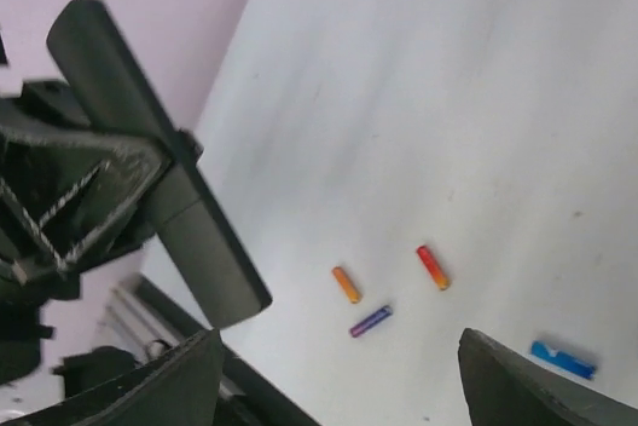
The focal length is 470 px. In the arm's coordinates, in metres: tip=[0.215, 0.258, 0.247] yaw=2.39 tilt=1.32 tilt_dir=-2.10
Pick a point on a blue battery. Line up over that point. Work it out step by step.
Blue battery: pixel (544, 351)
Going straight down, the gripper lands at: (569, 399)
Offset right in the image ≈ -0.008 m
Offset up in the image ≈ 0.032 m
Image right, in the arm's axes = (cos(yaw), sin(yaw)) = (cos(2.39), sin(2.39)) = (-0.731, 0.683)
Image up, in the arm's axes = (-sin(yaw), cos(yaw)) = (-0.683, -0.731)
Move = offset right × image right + offset up × image up = -0.008 × (-0.731, 0.683) + 0.032 × (-0.683, -0.731) = (-0.016, -0.029) m
Goal = tip + move = (0.215, 0.258) + (-0.016, -0.029) = (0.199, 0.229) m
Distance to move = √((-0.016)² + (-0.029)²) = 0.033 m
Lined up before moving (within 0.02 m)? 0.033 ≥ 0.02, so no
